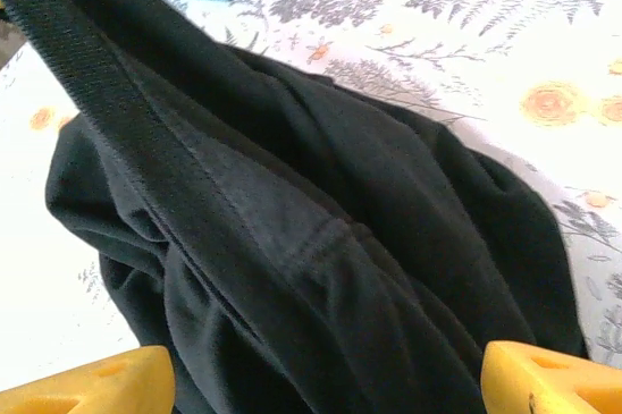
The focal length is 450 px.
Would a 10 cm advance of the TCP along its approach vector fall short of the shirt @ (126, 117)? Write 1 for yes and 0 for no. 0
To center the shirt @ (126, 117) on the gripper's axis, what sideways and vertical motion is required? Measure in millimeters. To line the gripper up with the shirt @ (126, 117) in its own frame, it should move 56 mm left and 39 mm up.
